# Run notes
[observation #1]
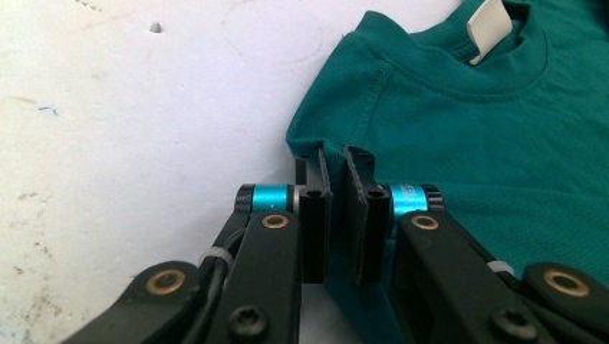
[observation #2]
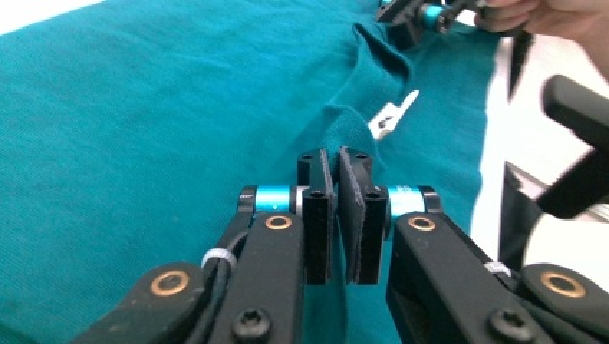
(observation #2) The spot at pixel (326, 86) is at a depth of 19.2 cm.
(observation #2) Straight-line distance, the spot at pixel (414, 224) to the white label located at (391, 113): 12.8 cm.
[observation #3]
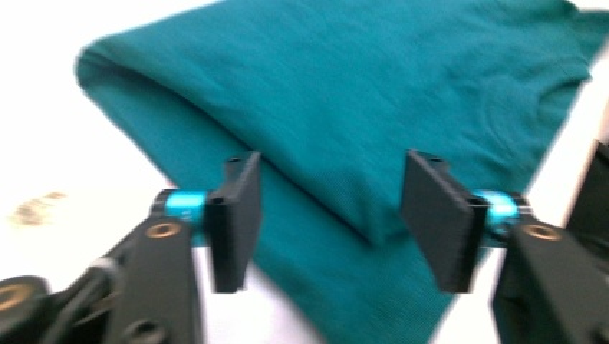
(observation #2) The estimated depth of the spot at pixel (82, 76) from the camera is 14.9 cm.
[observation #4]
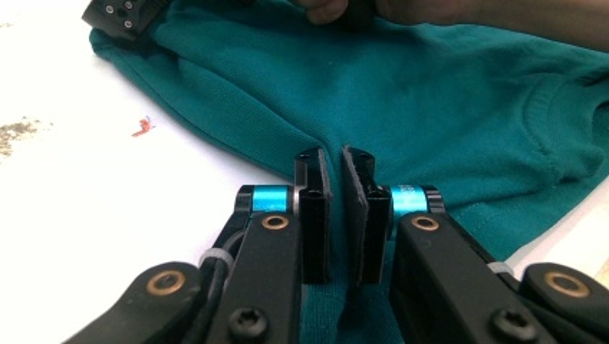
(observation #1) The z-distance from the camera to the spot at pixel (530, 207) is 10.6 cm.
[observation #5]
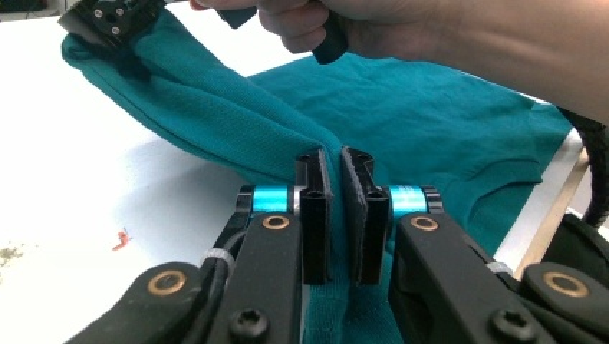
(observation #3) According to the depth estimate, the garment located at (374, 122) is 17.5 cm from the camera.
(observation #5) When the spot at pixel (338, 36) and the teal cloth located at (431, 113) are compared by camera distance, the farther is the teal cloth located at (431, 113).
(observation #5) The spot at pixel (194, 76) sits 14.6 cm from the camera.
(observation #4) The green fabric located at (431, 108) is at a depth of 14.2 cm.
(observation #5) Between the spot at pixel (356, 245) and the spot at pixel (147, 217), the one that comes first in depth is the spot at pixel (356, 245).
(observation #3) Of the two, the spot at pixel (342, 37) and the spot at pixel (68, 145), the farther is the spot at pixel (342, 37).
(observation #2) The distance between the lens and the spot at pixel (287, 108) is 17.3 cm.
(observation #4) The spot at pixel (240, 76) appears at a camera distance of 13.6 cm.
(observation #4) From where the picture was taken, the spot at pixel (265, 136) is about 11.2 cm away.
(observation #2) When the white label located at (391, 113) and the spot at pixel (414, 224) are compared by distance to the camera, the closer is the spot at pixel (414, 224).
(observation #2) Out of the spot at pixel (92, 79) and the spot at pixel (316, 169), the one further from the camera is the spot at pixel (92, 79).
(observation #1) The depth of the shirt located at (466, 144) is 12.0 cm.
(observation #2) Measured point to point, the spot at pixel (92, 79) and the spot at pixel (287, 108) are 9.7 cm apart.
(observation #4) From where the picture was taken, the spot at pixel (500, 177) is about 10.4 cm away.
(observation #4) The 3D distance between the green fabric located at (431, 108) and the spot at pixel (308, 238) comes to 9.4 cm.
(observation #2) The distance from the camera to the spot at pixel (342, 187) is 9.9 cm.
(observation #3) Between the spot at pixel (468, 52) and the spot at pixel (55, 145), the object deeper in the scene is the spot at pixel (468, 52).
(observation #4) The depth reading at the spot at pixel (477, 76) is 16.7 cm.
